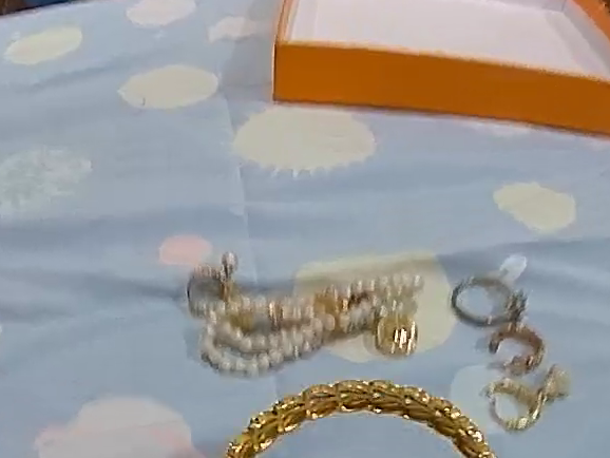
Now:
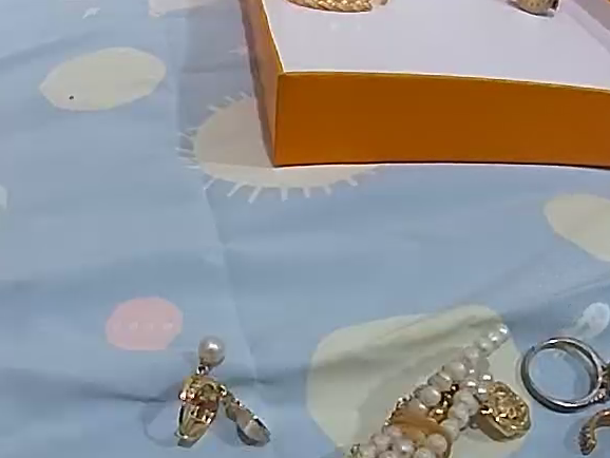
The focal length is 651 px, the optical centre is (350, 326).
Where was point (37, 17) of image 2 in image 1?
[117, 36]
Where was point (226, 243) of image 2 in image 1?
[247, 203]
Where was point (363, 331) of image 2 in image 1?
[336, 263]
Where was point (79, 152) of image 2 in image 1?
[147, 139]
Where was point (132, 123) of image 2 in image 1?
[188, 122]
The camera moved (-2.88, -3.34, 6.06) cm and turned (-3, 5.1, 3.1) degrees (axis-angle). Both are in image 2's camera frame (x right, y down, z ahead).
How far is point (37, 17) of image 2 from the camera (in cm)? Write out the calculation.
Match in image 1: (117, 36)
Lens distortion: too large to triangulate
Estimated depth ~ 25.9 cm
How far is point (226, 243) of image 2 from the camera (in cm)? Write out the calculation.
Match in image 1: (247, 203)
Lens distortion: small
Without the rotation = (247, 203) rotated by (3, -5.1, -3.1) degrees = (177, 172)
Disparity in y = 172 - 243 = -71 px
Pixels from centre = 172 - 326 = -154 px
Depth = (focal length * move down - pixels from centre * move ahead) / disparity = (651 * (-3.34) - (-154) * 6.06) / (-71) = (-2174.34 - (-933.24)) / (-71) = -1241.1 / (-71) = 17.5 cm
